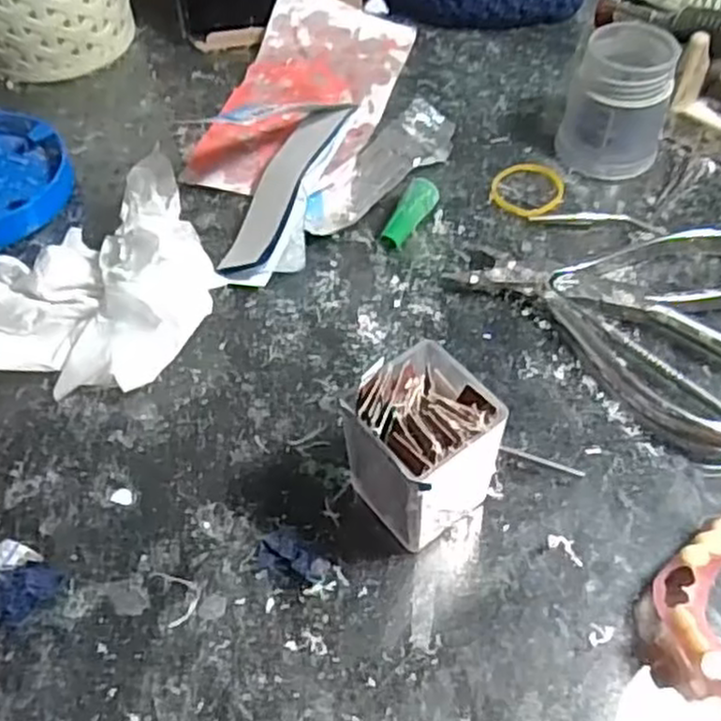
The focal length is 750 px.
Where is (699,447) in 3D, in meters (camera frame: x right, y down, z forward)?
(0.113, 0.029, 0.250)

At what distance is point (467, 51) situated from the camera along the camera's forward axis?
0.398 m

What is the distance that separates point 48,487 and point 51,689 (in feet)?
0.212

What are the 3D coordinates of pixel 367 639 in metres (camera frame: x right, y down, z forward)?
(0.002, 0.079, 0.214)

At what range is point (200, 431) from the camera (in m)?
0.257

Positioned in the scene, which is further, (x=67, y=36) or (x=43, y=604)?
(x=67, y=36)

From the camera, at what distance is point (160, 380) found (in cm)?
26.8

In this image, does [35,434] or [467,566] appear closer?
[467,566]

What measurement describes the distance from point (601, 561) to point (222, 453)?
4.93 inches

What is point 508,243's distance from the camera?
0.310 metres

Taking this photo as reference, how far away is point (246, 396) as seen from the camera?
0.872ft

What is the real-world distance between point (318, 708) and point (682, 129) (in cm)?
29.0

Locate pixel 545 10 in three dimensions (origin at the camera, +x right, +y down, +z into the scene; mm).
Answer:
(98, -185, 397)

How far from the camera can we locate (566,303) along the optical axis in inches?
11.01

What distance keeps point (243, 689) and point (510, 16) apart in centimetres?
34.9

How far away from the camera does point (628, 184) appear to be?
333mm

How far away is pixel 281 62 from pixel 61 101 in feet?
0.369

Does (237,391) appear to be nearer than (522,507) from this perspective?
No

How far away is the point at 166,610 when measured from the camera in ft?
0.721

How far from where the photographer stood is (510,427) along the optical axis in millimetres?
256

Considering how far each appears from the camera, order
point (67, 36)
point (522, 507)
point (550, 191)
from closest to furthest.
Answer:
point (522, 507) < point (550, 191) < point (67, 36)

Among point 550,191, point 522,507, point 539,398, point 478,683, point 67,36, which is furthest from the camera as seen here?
point 67,36

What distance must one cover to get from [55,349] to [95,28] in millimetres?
194
